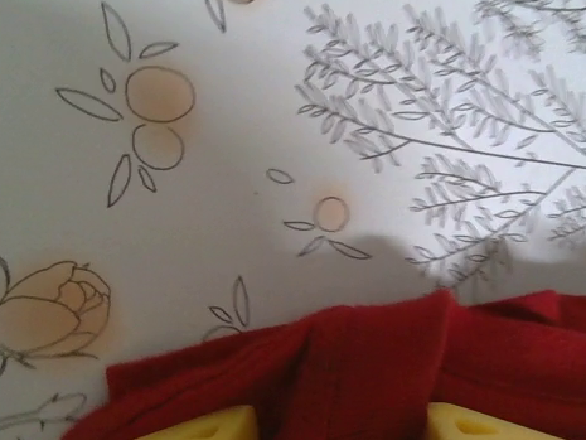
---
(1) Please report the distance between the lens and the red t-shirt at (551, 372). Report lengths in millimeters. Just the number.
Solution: 104
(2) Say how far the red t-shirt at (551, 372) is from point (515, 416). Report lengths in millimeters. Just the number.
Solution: 14
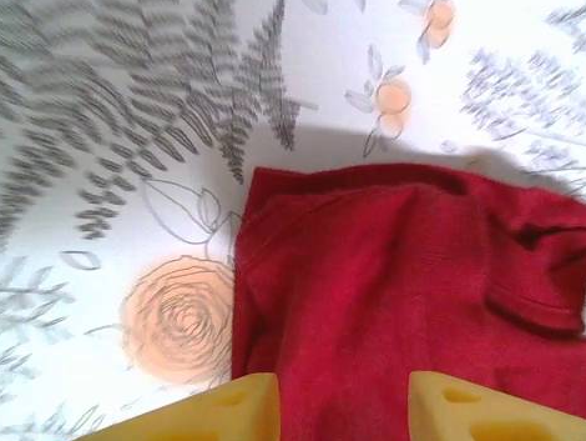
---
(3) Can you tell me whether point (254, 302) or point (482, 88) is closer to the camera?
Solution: point (254, 302)
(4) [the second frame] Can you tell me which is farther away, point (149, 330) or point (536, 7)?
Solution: point (536, 7)
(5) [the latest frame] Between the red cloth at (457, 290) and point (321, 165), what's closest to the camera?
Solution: red cloth at (457, 290)
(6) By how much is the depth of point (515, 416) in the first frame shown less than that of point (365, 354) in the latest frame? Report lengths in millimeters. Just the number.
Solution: 37
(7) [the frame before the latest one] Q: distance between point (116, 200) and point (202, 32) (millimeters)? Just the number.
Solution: 38
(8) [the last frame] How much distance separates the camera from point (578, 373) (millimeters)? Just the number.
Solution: 165
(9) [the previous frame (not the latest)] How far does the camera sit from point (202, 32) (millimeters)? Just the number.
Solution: 101
